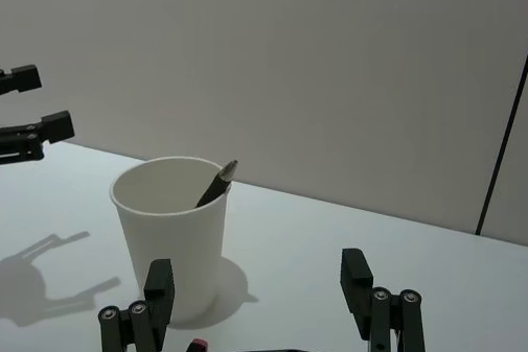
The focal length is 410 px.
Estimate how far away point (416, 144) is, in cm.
42.5
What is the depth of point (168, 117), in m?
0.54
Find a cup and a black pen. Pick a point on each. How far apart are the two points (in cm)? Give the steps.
Cup: pixel (156, 195), depth: about 34.4 cm
Black pen: pixel (223, 178), depth: about 28.4 cm
Difference in the image plane: about 6.3 cm
Depth difference = 34.4 - 28.4 = 6.0 cm
Total distance = sqrt(difference in the image plane^2 + depth difference^2) = sqrt(6.3^2 + 6.0^2) = 8.7 cm
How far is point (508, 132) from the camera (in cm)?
38.5
